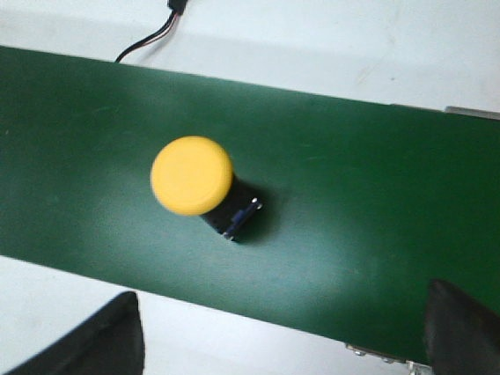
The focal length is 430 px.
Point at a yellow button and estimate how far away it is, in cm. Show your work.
Location: (192, 167)
Edge pixels: (150, 176), (231, 176)
Apparent size = 231 - 150 = 81 px
Physical size ~ 3.5 cm
Depth = focal length * physical size / apparent size = 430 * 3.5 / 81 = 18.6 cm
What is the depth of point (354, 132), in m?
0.270
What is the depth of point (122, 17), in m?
0.394
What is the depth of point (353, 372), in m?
0.302
